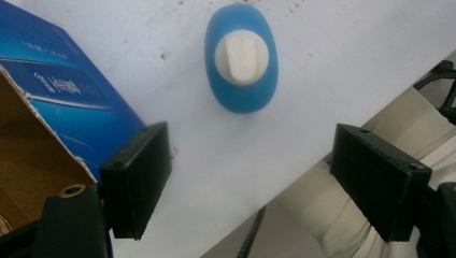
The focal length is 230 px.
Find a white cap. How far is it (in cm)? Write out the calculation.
Position in the image: (241, 51)
Edge pixels: (241, 30), (241, 85)
Span in the image = 85 − 30 = 55 px
Real span ≈ 3.3 cm
Distance = focal length × real span ÷ span in the image = 230 × 3.3 ÷ 55 = 13.8 cm
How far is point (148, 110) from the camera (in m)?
0.337
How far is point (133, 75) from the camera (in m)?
0.333
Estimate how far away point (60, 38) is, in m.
0.302
